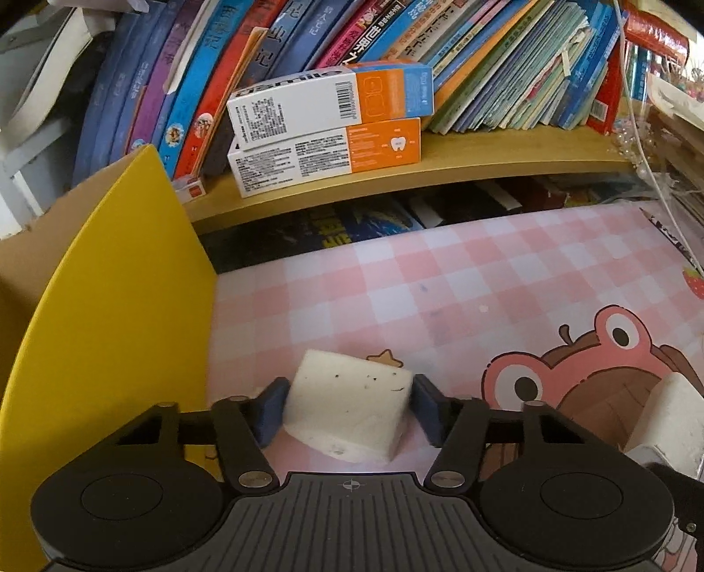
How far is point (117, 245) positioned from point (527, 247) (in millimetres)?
260

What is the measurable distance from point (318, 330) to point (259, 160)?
129 mm

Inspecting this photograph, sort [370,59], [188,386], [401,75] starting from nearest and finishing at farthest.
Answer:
1. [188,386]
2. [401,75]
3. [370,59]

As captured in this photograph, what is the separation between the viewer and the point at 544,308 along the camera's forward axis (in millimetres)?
186

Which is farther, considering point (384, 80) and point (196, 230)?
point (196, 230)

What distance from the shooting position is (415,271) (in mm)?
219

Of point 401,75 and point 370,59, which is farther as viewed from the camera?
point 370,59

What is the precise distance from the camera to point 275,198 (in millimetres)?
229

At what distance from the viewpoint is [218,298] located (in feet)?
0.741

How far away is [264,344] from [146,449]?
132 mm

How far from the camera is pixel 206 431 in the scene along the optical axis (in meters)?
0.086

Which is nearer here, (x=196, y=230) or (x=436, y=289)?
(x=436, y=289)

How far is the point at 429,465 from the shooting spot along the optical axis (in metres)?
0.139

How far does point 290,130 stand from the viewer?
0.661 ft

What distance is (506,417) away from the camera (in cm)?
8.5

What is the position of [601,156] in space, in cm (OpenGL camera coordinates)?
(26.1, 15.4, -24.6)

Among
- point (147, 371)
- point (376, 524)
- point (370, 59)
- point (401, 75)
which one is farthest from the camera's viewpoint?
point (370, 59)

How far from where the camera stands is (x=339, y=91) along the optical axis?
0.616 ft

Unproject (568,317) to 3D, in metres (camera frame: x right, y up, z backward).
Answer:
(0.139, -0.009, -0.179)

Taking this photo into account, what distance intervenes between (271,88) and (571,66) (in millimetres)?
313

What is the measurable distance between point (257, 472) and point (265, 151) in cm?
21.1

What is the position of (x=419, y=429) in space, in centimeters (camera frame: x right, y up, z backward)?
(3.3, -6.1, -15.1)

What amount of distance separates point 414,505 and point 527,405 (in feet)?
0.179
